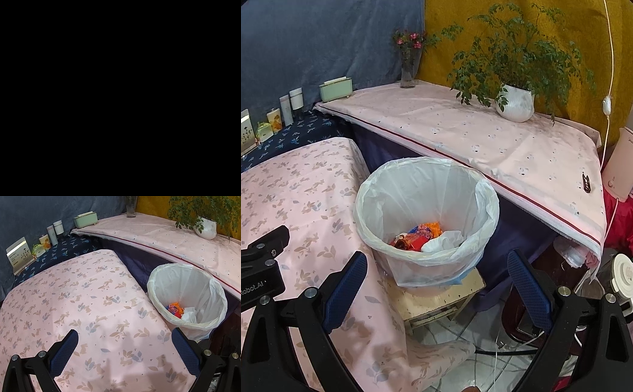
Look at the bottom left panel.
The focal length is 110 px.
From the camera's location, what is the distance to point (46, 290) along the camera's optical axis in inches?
14.69

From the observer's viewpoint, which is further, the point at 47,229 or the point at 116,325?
the point at 47,229

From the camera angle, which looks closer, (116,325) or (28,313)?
(116,325)

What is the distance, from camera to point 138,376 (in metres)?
0.173

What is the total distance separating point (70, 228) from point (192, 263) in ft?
3.484

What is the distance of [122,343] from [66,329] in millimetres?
147

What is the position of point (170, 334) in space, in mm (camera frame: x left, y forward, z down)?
(-108, 221, 88)

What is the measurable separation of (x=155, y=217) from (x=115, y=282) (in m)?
0.964

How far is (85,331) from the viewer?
9.86 inches

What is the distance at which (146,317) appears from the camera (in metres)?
0.256

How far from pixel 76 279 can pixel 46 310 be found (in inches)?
5.95

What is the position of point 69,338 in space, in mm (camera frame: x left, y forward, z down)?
(46, 91, 40)

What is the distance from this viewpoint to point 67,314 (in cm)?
28.8

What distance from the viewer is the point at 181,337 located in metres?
0.087

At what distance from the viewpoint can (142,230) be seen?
1.986 feet

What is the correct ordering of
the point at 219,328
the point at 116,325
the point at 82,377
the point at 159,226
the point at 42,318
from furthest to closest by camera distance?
1. the point at 159,226
2. the point at 219,328
3. the point at 42,318
4. the point at 116,325
5. the point at 82,377

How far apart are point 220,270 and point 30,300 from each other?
2.383 feet

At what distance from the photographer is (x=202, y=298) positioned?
0.352 metres

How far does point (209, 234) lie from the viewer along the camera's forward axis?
472 millimetres

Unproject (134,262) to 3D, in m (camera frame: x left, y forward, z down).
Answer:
(-0.098, 0.797, -0.227)

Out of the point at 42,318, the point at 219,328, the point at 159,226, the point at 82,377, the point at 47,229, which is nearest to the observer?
the point at 82,377

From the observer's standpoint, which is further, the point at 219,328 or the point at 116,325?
the point at 219,328

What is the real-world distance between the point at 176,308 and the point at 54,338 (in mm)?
451
